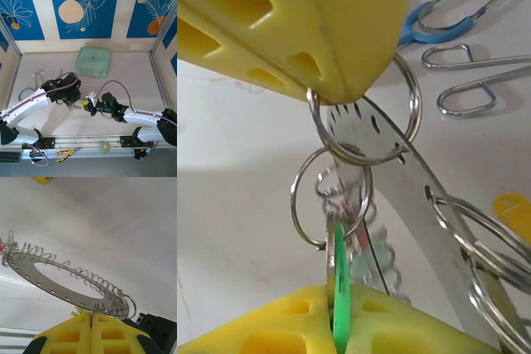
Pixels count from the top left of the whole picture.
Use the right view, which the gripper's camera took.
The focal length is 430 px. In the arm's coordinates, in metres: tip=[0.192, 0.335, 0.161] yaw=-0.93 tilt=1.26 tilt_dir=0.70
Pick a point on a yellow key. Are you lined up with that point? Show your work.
Yellow key: at (528, 219)
Spot straight below the gripper: (338, 310)
Gap right in the picture ≈ 0.093 m
Gap up in the picture ≈ 0.118 m
Picture right, in the arm's axes = (cos(yaw), sin(yaw)) = (cos(-0.93), sin(-0.93)) = (0.598, -0.802)
Picture up, in the arm's axes = (-sin(yaw), cos(yaw)) = (0.802, 0.598)
Move = gap right * picture right + gap up * picture up = 0.093 * (0.598, -0.802) + 0.118 * (0.802, 0.598) = (0.150, -0.004) m
New position = tip + move = (0.192, 0.335) + (0.150, -0.004) = (0.342, 0.331) m
Length of the move = sqrt(0.150^2 + (-0.004)^2) = 0.150 m
Lined up (within 0.02 m)? 0.150 >= 0.02, so no
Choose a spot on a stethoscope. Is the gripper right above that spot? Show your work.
Stethoscope: at (442, 34)
Spot straight below the gripper: (338, 310)
Gap right in the picture ≈ 0.079 m
Gap up in the picture ≈ 0.342 m
Picture right, in the arm's axes = (cos(yaw), sin(yaw)) = (cos(-0.93), sin(-0.93)) = (0.598, -0.802)
Picture up, in the arm's axes = (-sin(yaw), cos(yaw)) = (0.802, 0.598)
Move = gap right * picture right + gap up * picture up = 0.079 * (0.598, -0.802) + 0.342 * (0.802, 0.598) = (0.322, 0.141) m
New position = tip + move = (0.192, 0.335) + (0.322, 0.141) = (0.514, 0.476) m
Length of the move = sqrt(0.322^2 + 0.141^2) = 0.352 m
Lined up (within 0.02 m)? 0.352 >= 0.02, so no
